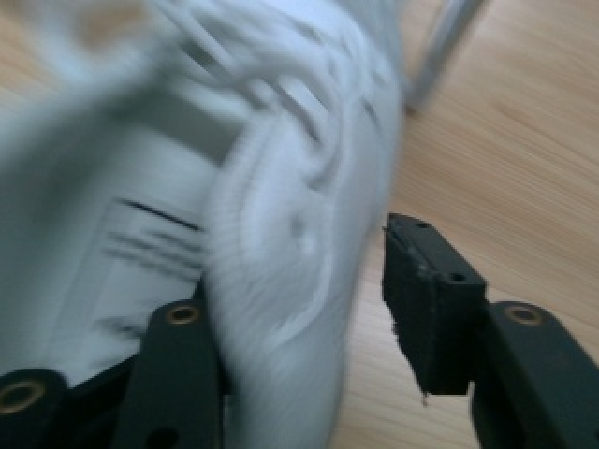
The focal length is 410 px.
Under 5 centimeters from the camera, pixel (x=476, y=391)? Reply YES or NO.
NO
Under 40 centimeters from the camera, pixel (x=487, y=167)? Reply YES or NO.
YES
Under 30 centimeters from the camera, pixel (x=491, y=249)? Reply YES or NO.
YES
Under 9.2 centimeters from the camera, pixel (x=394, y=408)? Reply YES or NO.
NO
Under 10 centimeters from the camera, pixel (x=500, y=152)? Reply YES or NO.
NO
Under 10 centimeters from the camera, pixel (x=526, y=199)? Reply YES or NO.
NO
